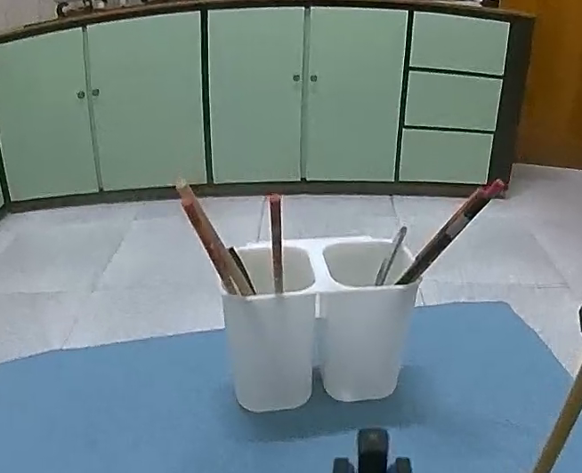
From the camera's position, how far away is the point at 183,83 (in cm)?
200.4

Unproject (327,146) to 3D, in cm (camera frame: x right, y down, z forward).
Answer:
(13.6, -35.2, 210.7)

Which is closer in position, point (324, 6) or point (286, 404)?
point (286, 404)

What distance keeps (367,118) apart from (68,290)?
1.23m

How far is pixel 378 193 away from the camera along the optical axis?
220.0 centimetres

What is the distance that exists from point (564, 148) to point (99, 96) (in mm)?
2251

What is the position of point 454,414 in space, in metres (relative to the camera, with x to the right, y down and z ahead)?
(0.137, 0.149, 0.430)

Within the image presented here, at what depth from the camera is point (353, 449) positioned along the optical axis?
0.40 meters

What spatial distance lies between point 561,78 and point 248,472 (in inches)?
105.38

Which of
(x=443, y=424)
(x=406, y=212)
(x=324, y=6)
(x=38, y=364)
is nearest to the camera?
(x=443, y=424)

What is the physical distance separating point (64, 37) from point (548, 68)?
2.19m

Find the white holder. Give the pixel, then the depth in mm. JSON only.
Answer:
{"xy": [319, 340], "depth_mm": 428}

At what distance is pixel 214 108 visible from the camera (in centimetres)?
204.5

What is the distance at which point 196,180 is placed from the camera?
7.164 ft

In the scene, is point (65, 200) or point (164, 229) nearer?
point (164, 229)

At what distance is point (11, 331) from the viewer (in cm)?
143.2

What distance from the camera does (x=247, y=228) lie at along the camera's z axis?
1937 millimetres

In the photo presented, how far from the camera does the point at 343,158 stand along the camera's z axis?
6.979 ft
